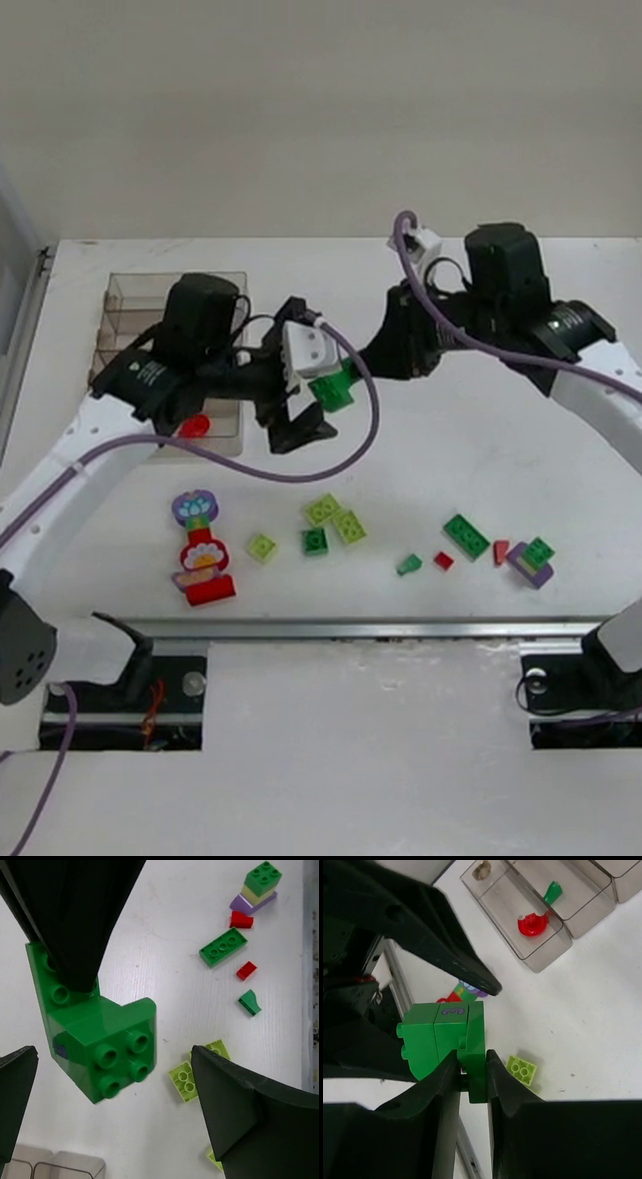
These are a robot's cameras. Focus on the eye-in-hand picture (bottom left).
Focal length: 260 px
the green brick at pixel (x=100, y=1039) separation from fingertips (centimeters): 5.0
